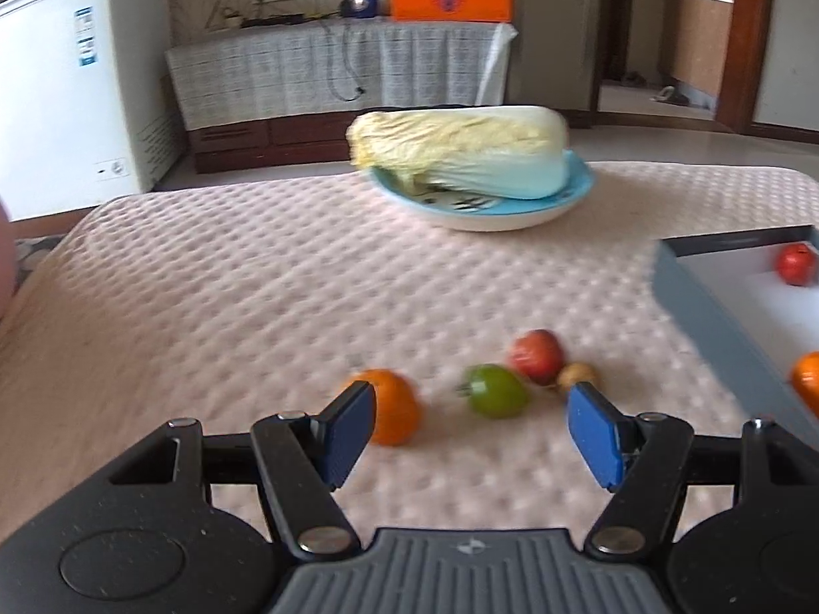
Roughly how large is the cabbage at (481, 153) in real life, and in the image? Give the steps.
True span ≈ 19.0 cm
Edge pixels: (351, 153), (563, 153)
Span in the image = 563 - 351 = 212 px
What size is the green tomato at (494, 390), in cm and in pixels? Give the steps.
True span ≈ 2.9 cm
Edge pixels: (468, 394), (525, 387)
Span in the image = √((525 - 468)² + (394 - 387)²) = 57 px
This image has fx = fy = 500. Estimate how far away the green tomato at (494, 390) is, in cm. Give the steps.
Depth = focal length × true span / span in the image = 500 × 2.9 / 57 = 25.4 cm
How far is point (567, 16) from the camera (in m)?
1.91
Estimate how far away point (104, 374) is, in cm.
24.8
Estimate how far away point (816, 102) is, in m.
2.34
